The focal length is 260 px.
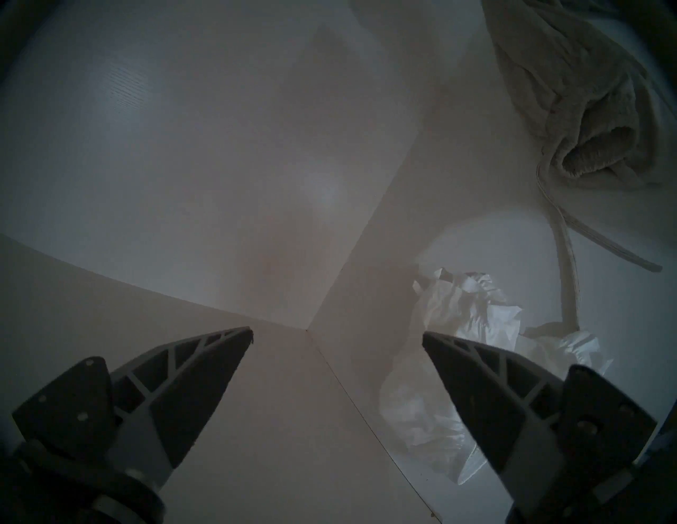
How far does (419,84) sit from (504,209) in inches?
12.20

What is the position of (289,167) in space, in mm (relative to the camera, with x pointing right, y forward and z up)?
(-76, 404, 149)

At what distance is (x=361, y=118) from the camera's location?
16.84 inches

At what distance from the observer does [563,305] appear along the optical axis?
0.232 meters

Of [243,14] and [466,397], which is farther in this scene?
[243,14]

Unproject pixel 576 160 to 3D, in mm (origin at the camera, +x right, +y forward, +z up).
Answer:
(242, 215, 102)

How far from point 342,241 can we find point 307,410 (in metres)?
0.302

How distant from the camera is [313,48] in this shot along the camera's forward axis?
1.146 feet

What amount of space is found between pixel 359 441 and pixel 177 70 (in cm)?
54.4

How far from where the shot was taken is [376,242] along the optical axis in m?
0.481

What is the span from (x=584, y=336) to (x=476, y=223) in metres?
0.192

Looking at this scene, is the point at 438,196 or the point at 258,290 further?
the point at 258,290

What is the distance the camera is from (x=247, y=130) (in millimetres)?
354

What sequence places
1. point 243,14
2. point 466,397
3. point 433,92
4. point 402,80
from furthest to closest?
point 433,92, point 402,80, point 243,14, point 466,397

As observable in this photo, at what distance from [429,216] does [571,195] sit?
0.645ft

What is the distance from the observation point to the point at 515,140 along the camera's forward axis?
1.086ft

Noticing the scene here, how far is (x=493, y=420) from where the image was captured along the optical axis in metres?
0.065

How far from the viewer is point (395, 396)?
0.294m

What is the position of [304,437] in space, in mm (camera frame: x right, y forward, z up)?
(-38, 281, -207)

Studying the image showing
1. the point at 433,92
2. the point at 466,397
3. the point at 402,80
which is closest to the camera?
the point at 466,397

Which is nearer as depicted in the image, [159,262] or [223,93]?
[223,93]

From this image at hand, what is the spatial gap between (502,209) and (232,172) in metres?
0.380

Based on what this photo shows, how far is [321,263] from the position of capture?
0.501m
